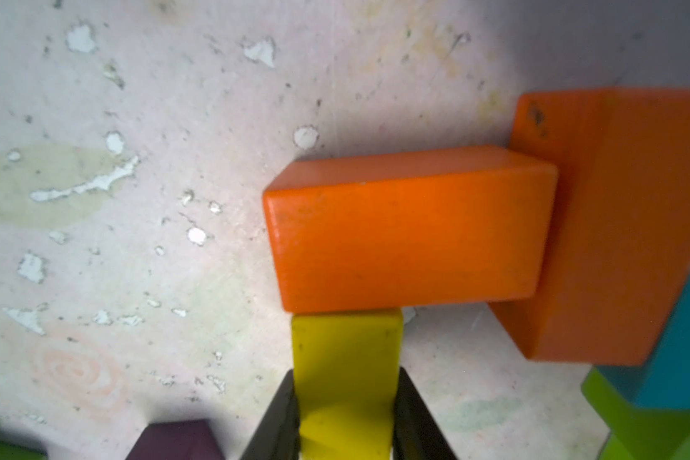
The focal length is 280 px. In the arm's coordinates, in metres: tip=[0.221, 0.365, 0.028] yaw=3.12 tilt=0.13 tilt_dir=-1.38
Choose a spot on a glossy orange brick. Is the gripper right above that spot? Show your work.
Glossy orange brick: at (406, 227)
Spot straight below the gripper: (337, 375)
Error right in the image ≈ 0.015 m
Error up in the image ≈ 0.057 m
Image right, in the arm's axes = (cos(yaw), sin(yaw)) = (cos(3.12), sin(3.12)) = (-1.000, 0.022)
Image up, in the arm's axes = (-sin(yaw), cos(yaw)) = (-0.022, -1.000)
Move = error right * image right + error up * image up = 0.015 * (-1.000, 0.022) + 0.057 * (-0.022, -1.000) = (-0.016, -0.057) m
Goal = tip + move = (0.221, 0.365) + (-0.016, -0.057) = (0.205, 0.308) m
Distance to move = sqrt((-0.016)^2 + (-0.057)^2) = 0.059 m
Lined up (within 0.02 m)? 0.059 >= 0.02, so no
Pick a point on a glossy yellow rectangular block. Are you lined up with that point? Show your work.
Glossy yellow rectangular block: at (346, 346)
Spot straight below the gripper: (337, 375)
Error right in the image ≈ 0.002 m
Error up in the image ≈ 0.026 m
Image right, in the arm's axes = (cos(yaw), sin(yaw)) = (cos(3.12), sin(3.12)) = (-1.000, 0.022)
Image up, in the arm's axes = (-sin(yaw), cos(yaw)) = (-0.022, -1.000)
Move = error right * image right + error up * image up = 0.002 * (-1.000, 0.022) + 0.026 * (-0.022, -1.000) = (-0.003, -0.026) m
Goal = tip + move = (0.221, 0.365) + (-0.003, -0.026) = (0.218, 0.339) m
Distance to move = sqrt((-0.003)^2 + (-0.026)^2) = 0.026 m
Lined up (within 0.02 m)? 0.026 >= 0.02, so no
